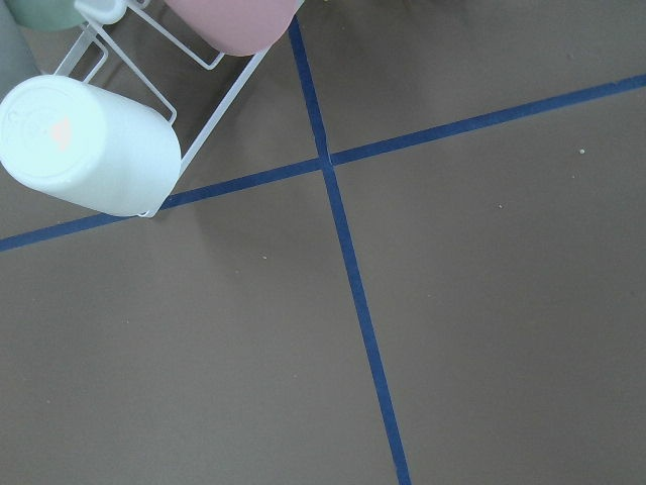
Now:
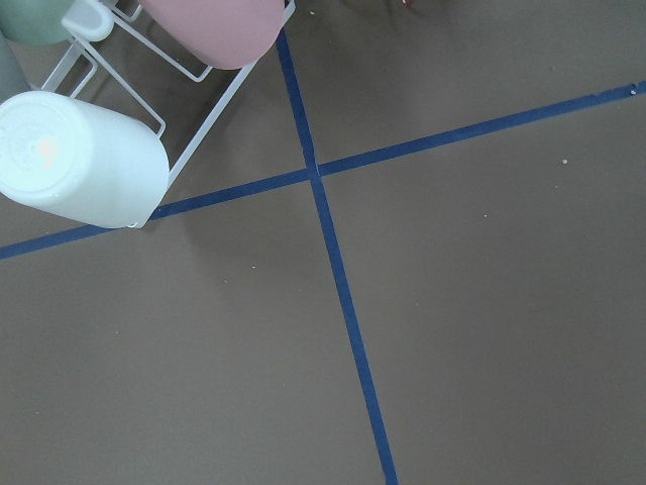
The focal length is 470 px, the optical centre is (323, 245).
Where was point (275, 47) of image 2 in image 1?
[287, 35]
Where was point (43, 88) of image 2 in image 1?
[56, 73]
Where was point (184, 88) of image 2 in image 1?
[195, 76]
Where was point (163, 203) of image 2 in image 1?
[174, 192]
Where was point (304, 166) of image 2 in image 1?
[316, 155]
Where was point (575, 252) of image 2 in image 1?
[592, 243]
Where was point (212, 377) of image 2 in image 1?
[223, 367]
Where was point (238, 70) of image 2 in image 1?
[251, 57]
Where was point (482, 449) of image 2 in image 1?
[495, 442]
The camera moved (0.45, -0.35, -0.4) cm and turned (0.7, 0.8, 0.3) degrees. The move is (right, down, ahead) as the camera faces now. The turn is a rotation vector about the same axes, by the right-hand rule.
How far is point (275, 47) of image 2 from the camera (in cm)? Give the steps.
Match in image 1: (287, 35)
Lens distortion: small
With the camera's turn undone = (287, 35) rotated by (-0.7, -0.8, -0.3) degrees = (280, 42)
Disparity in x = 280 - 275 = 5 px, too small to triangulate
Estimated depth ~ 39.1 cm
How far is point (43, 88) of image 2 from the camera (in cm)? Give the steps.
Match in image 1: (56, 73)
Lens distortion: small
With the camera's turn undone = (56, 73) rotated by (-0.7, -0.8, -0.3) degrees = (48, 80)
Disparity in y = 80 - 88 = -8 px, too small to triangulate
Estimated depth ~ 39.8 cm
